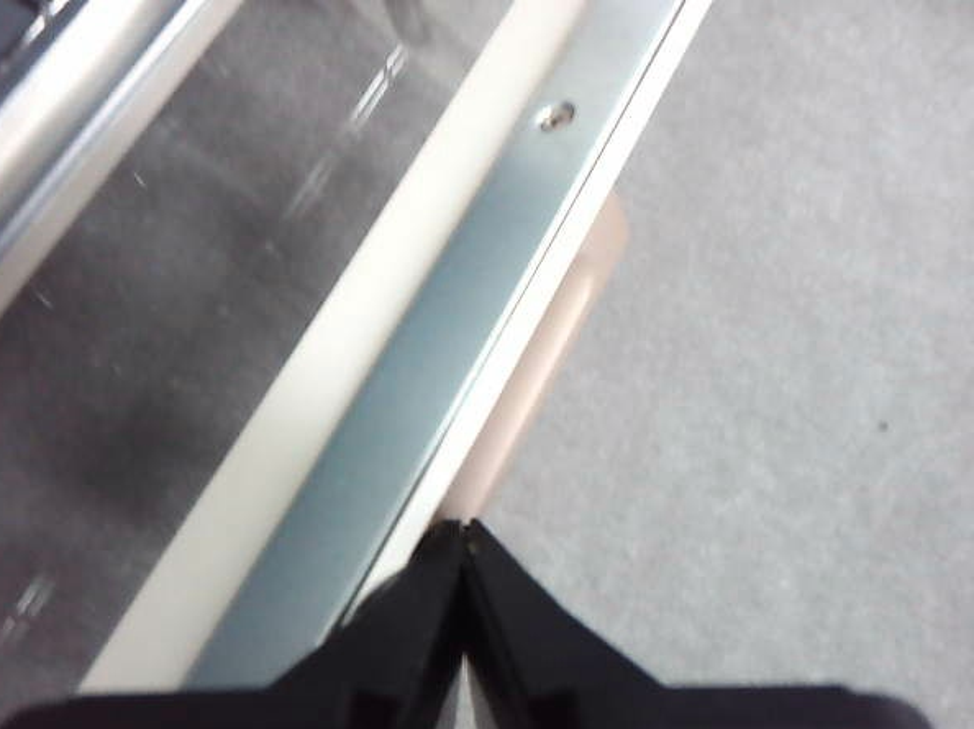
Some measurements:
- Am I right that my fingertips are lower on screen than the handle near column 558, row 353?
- yes
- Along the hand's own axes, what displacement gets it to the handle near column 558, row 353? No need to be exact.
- right 2 cm, up 3 cm, forward 4 cm
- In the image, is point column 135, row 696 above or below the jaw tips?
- below
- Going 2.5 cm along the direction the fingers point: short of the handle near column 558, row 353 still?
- yes
